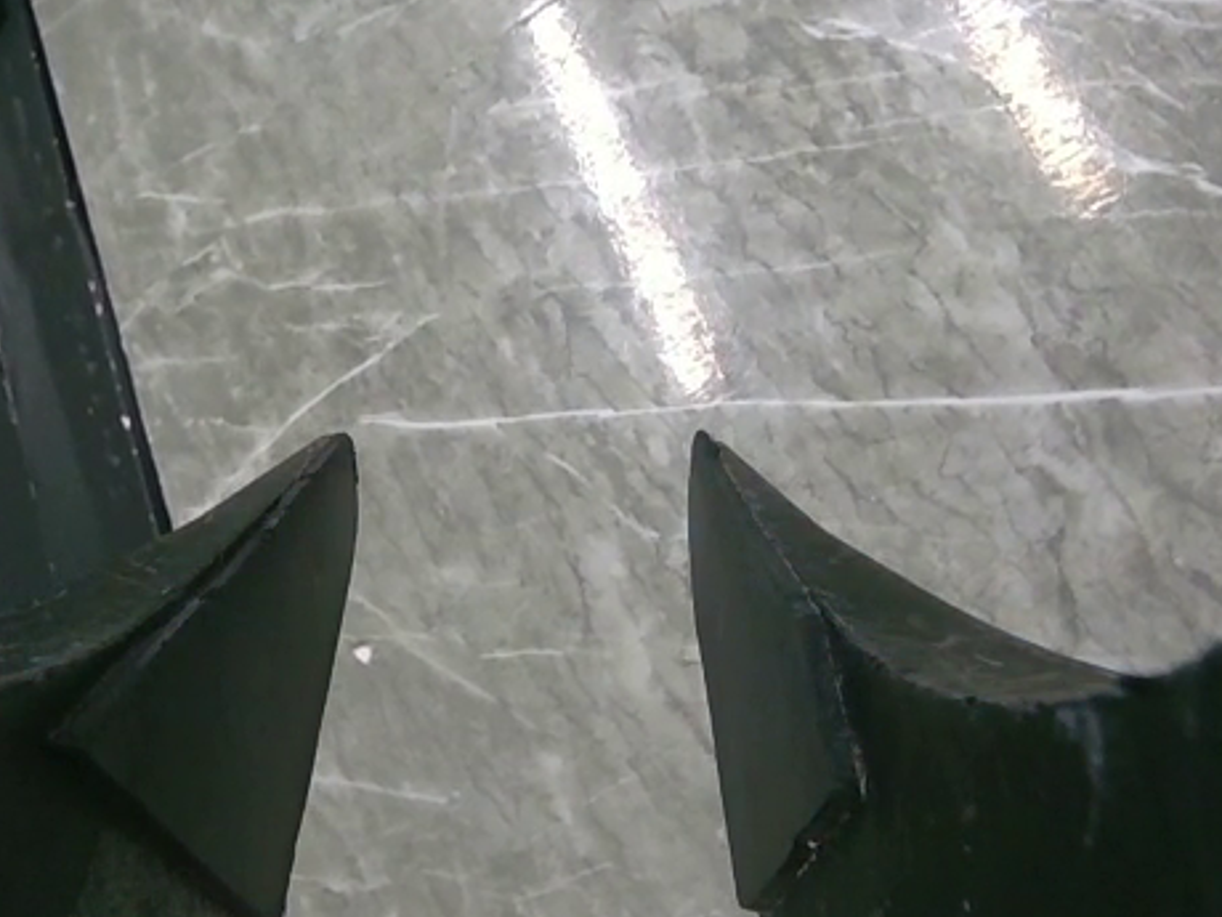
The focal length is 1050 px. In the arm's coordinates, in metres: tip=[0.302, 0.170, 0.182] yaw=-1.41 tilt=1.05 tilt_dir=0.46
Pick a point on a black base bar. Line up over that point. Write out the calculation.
Black base bar: at (3, 314)
Spot straight below the gripper: (815, 454)
Offset right in the image ≈ -0.365 m
Offset up in the image ≈ 0.059 m
Image right, in the arm's axes = (cos(yaw), sin(yaw)) = (cos(-1.41), sin(-1.41)) = (0.160, -0.987)
Image up, in the arm's axes = (-sin(yaw), cos(yaw)) = (0.987, 0.160)
Move = offset right × image right + offset up × image up = -0.365 × (0.160, -0.987) + 0.059 × (0.987, 0.160) = (0.000, 0.370) m
New position = tip + move = (0.302, 0.170) + (0.000, 0.370) = (0.302, 0.540) m
Length of the move = √(0.000² + 0.370²) = 0.370 m
Already lined up (within 0.02 m)? 0.370 ≥ 0.02, so no
